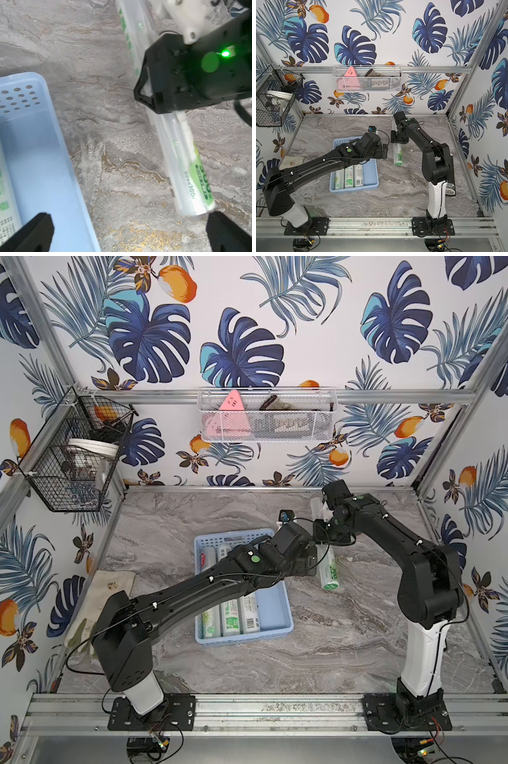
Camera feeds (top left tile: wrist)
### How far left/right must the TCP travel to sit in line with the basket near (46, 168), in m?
0.133 meters to the left.

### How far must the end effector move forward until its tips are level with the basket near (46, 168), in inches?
5.9 inches.

